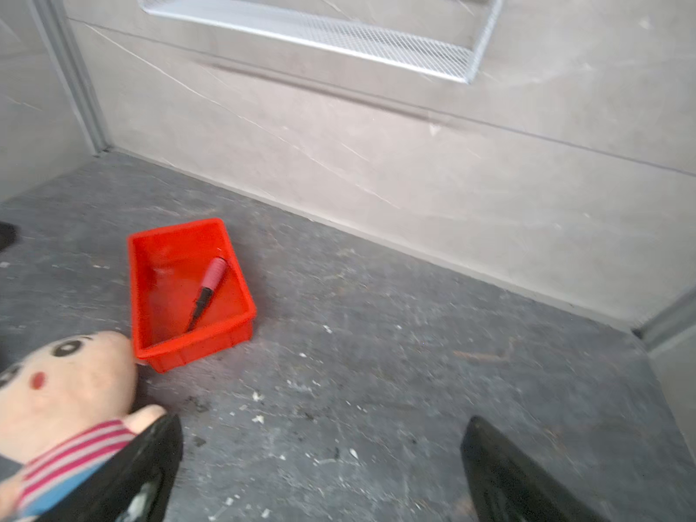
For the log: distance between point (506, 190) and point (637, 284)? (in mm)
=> Estimated: 247 mm.
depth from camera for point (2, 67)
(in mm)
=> 493 mm from the camera.
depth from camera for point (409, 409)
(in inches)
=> Close to 14.3 in.
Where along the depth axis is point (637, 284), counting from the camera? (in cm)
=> The camera is 49.4 cm from point (637, 284).
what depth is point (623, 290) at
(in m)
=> Looks like 0.507 m.
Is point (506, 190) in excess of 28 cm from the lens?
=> Yes
